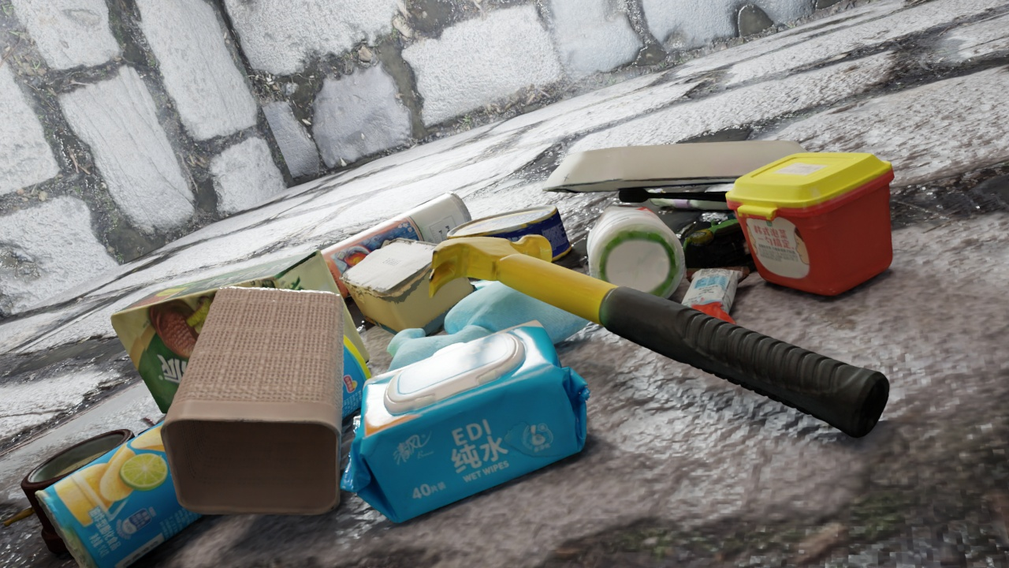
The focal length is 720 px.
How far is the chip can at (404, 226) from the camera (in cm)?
93.2
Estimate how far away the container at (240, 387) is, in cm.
43.4
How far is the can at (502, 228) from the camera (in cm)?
79.7
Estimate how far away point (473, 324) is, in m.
0.526
